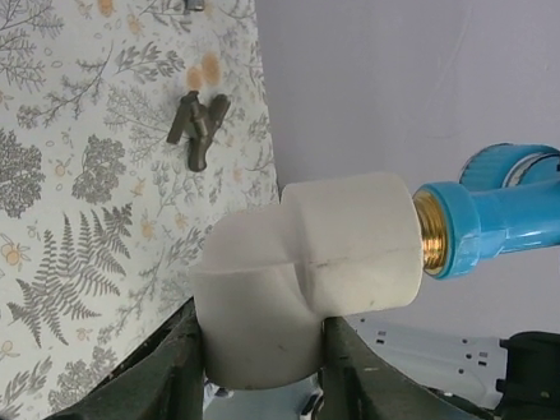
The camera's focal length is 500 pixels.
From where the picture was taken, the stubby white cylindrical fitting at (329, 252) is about 12.2 centimeters away.
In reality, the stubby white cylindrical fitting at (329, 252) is 5.7 centimeters wide.
